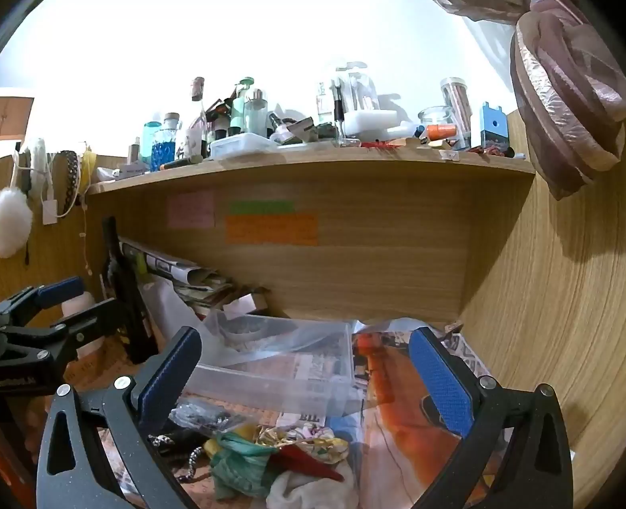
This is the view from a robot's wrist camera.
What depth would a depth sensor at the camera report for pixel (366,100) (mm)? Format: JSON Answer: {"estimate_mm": 380}
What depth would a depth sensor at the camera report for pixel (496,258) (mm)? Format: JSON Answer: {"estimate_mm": 316}
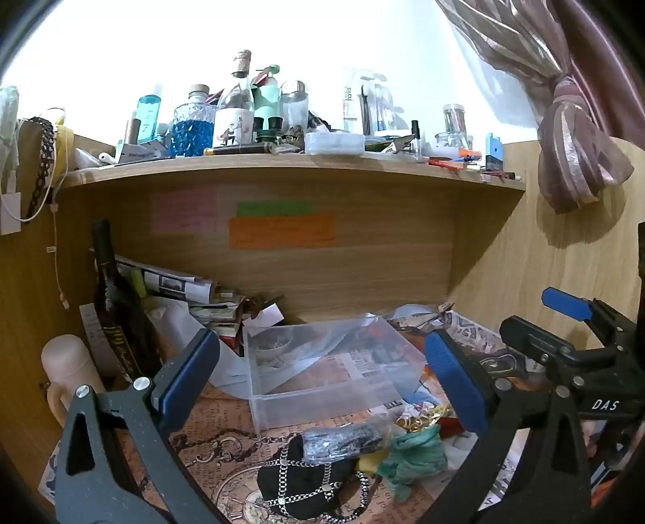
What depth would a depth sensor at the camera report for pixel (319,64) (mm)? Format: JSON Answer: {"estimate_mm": 418}
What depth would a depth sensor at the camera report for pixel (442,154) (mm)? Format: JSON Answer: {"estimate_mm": 330}
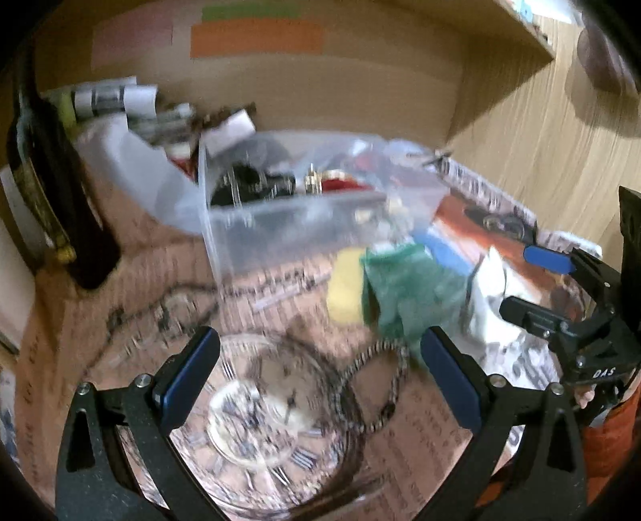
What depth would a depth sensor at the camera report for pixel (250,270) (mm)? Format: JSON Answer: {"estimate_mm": 214}
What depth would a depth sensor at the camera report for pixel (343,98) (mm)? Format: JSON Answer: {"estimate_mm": 360}
